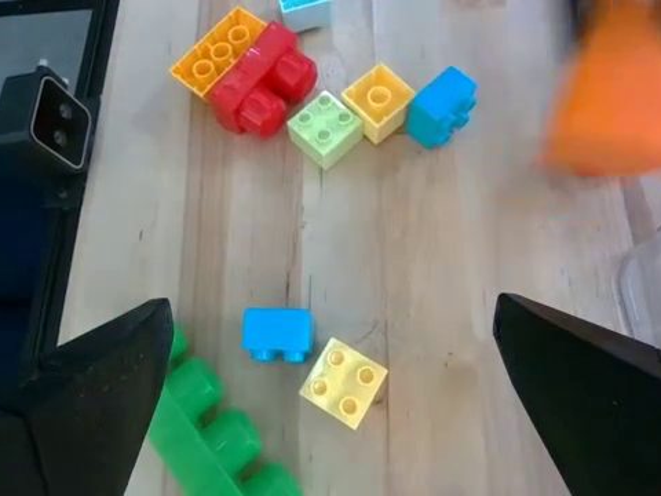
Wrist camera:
[request] Suppose two copies of the green plastic brick located at (208,440) slid sideways at the same speed in opposite directions. Which way, right or left, is the one that exits the photo last going?
[reply] right
[request] Suppose two copies of the green plastic brick located at (208,440) slid sideways at the same speed in opposite directions. Which way, left or right, is the one that exits the photo first going?
[reply] left
[request] In a y-up frame laid over the photo, is the y component of the offset vector from the green plastic brick located at (208,440) toward the red plastic brick located at (263,79) positive or negative?
[reply] positive
[request] If you spun the picture half a turn, which of the red plastic brick located at (263,79) or the green plastic brick located at (208,440) would sit lower in the frame?
[reply] the red plastic brick
